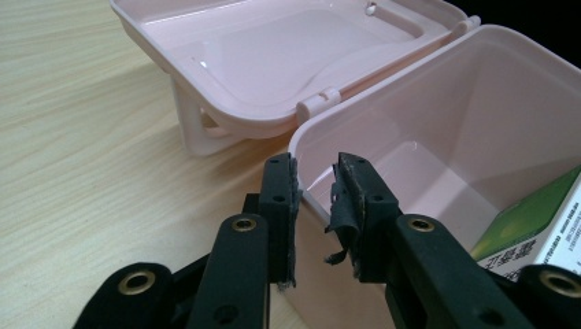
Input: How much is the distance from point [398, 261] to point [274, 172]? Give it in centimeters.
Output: 4.3 centimeters.
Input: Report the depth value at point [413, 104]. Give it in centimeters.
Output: 21.4 centimeters.
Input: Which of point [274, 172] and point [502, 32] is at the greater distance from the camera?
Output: Point [502, 32].
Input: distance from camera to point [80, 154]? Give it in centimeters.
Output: 23.3 centimeters.
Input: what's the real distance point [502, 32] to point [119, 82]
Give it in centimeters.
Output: 32.1 centimeters.
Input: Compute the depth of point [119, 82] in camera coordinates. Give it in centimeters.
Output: 28.2 centimeters.
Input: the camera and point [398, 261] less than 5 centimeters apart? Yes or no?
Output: No.
